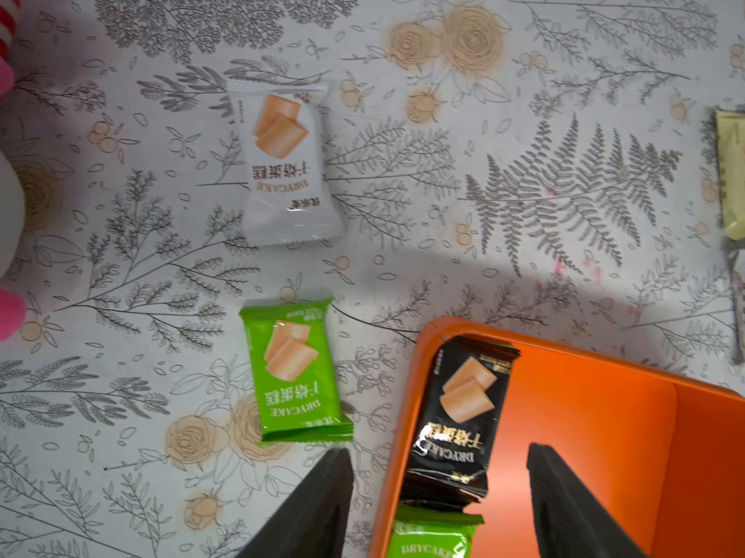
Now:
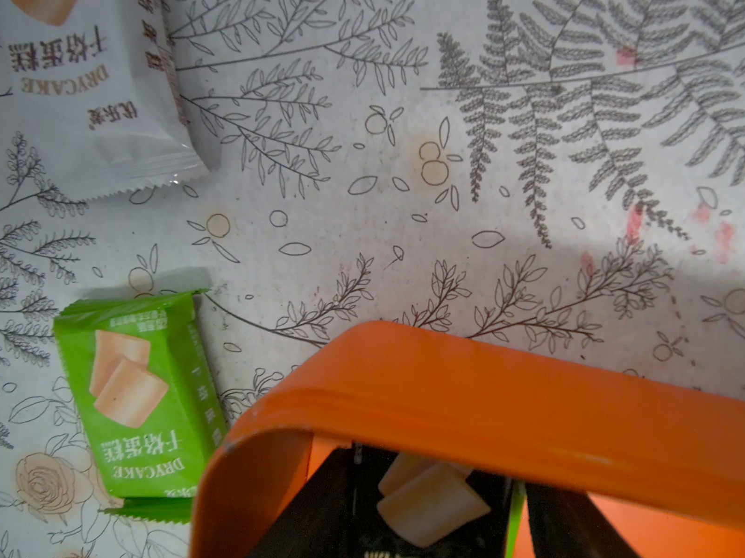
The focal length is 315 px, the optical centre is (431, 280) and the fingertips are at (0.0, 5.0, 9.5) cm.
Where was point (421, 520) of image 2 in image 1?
[460, 409]
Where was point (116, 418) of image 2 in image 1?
[278, 375]
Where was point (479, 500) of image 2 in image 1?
[489, 402]
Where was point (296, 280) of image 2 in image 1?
[386, 294]
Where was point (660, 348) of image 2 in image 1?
[574, 327]
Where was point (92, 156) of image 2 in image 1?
[283, 222]
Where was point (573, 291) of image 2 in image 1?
[532, 299]
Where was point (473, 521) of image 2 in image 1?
[484, 412]
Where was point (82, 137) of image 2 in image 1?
[282, 213]
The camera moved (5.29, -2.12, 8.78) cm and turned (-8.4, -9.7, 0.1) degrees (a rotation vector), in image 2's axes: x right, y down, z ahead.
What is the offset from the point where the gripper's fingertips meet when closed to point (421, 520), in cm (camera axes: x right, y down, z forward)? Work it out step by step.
Match in image 1: (460, 409)
Lens distortion: small
With the camera's turn undone = (460, 409) rotated by (8.4, 9.7, -0.1) degrees = (513, 361)
Shift in y = 361 - 520 = -159 px
Pixels from centre = 361 - 280 = 81 px
Depth = (focal length · move down - pixels from centre · move ahead) / shift = (315 · (-2.12) - 81 · 8.78) / (-159) = (-667.8 - 711.18) / (-159) = -1378.98 / (-159) = 8.7 cm
Right of the camera ≈ -0.3 cm
Down from the camera ≈ 6.2 cm
Offset = (right, down, depth) - fingertips = (-0.3, 6.2, 8.7) - (0.0, 5.0, 9.5) = (-0.3, 1.2, -0.8) cm
Would the fingertips close on that exact spot? yes
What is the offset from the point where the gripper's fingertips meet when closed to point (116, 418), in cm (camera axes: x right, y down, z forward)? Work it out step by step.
Match in image 1: (278, 375)
Lens distortion: small
With the camera's turn undone = (278, 375) rotated by (8.4, 9.7, -0.1) degrees = (343, 322)
Shift in x = 343 - 116 = 227 px
Pixels from centre = 343 - 431 = -88 px
Depth = (focal length · move right - pixels from centre · move ahead) / shift = (315 · 5.29 - (-88) · 8.78) / 227 = (1666.35 - (-772.64)) / 227 = 2438.99 / 227 = 10.7 cm
Right of the camera ≈ -10.8 cm
Down from the camera ≈ 4.4 cm
Offset = (right, down, depth) - fingertips = (-10.8, 4.4, 10.7) - (0.0, 5.0, 9.5) = (-10.8, -0.6, 1.2) cm
Would the fingertips close on that exact spot? no
